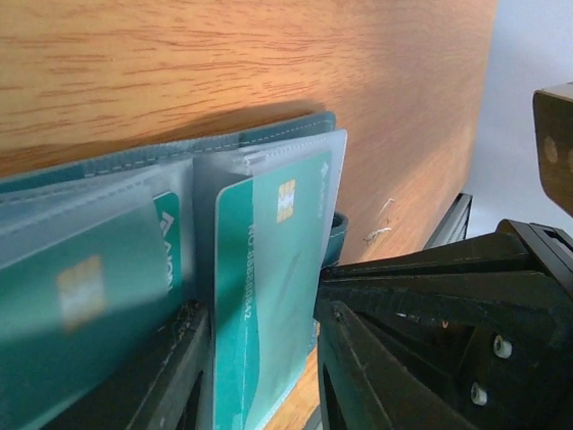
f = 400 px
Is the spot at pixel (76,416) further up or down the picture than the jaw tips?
The spot at pixel (76,416) is further down in the picture.
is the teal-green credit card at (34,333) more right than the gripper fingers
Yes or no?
No
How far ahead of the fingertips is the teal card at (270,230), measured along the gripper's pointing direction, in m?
Still 0.016 m.
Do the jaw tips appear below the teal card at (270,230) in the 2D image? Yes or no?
Yes.
